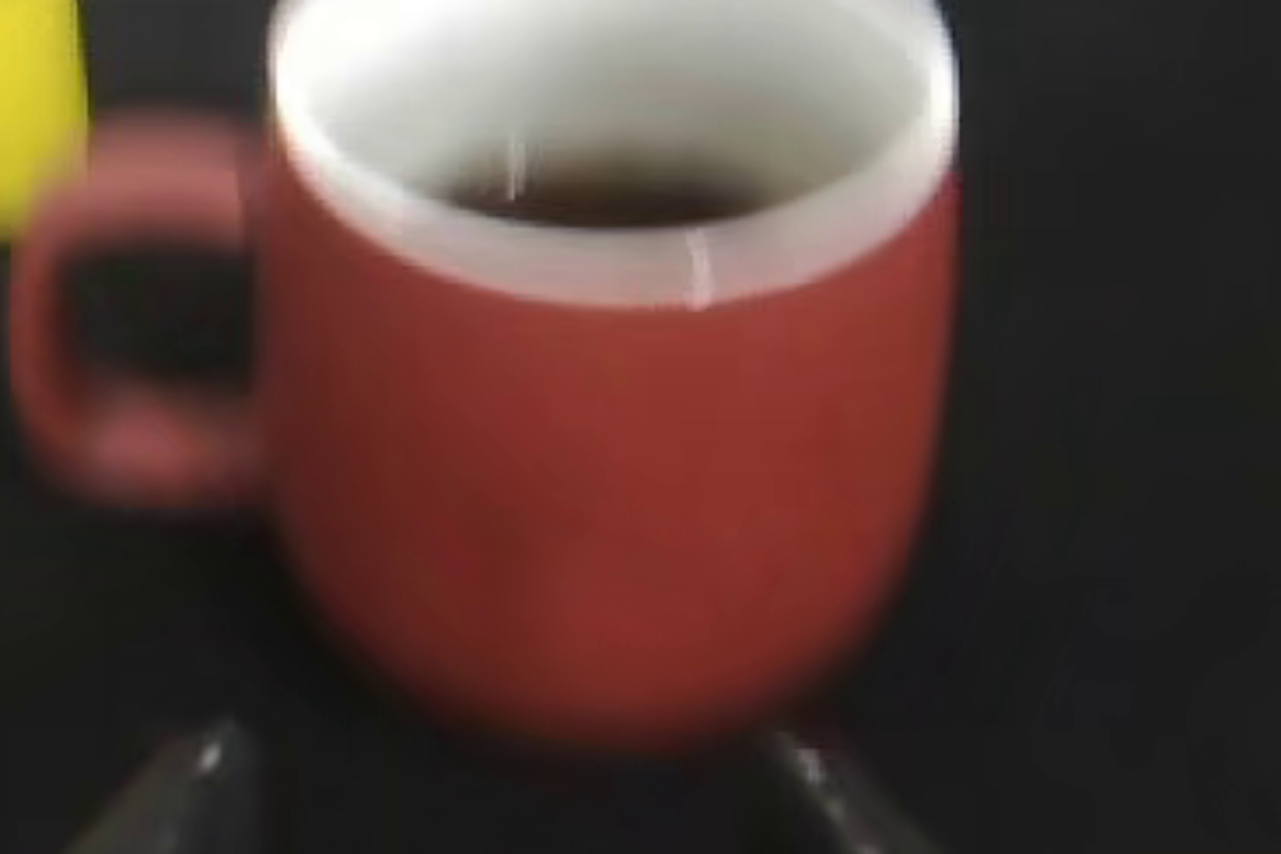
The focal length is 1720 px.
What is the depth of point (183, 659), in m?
0.234
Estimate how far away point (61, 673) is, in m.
0.233
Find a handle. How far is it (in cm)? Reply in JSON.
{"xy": [113, 435], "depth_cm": 24.1}
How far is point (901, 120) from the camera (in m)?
0.200
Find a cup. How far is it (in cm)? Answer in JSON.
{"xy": [593, 477], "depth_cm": 18.5}
